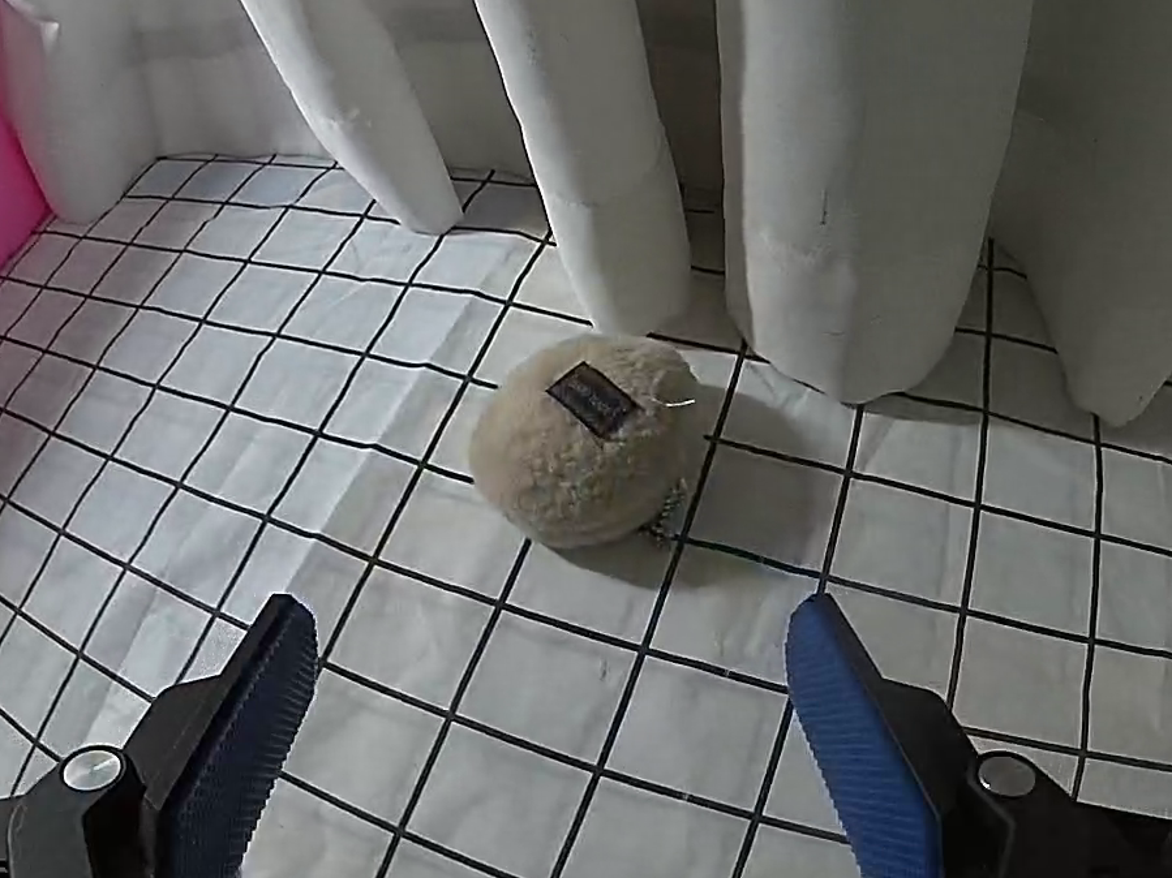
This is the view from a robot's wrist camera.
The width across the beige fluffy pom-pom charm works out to 3 in.
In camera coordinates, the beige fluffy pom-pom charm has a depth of 9 in.
